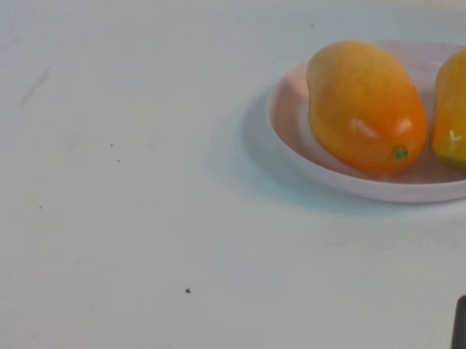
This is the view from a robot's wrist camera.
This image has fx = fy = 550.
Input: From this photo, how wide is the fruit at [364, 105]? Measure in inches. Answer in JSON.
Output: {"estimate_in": 2.6}
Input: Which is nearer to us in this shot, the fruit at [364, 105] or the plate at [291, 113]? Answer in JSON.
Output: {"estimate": "fruit"}
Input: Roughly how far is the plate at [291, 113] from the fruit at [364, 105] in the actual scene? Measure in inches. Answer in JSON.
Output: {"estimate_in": 3.6}
